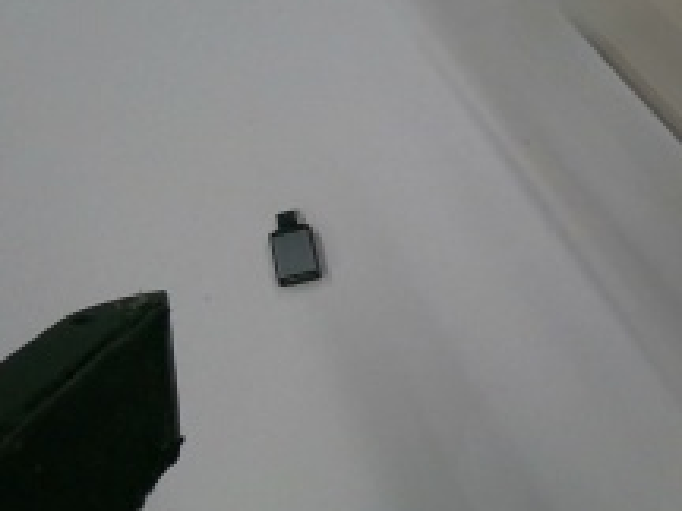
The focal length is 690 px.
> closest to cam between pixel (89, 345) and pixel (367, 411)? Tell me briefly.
pixel (89, 345)
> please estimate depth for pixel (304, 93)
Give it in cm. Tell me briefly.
Looks like 27.3 centimetres.
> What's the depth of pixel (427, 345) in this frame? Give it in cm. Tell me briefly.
Looks like 21.7 centimetres.
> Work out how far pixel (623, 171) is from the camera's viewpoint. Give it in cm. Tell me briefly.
Maybe 23.6 centimetres.
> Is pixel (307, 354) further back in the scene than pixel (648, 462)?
yes
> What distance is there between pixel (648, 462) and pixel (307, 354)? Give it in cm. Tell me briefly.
The distance is about 10.9 centimetres.
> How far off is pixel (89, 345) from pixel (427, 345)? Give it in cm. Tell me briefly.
Straight line: 15.1 centimetres.
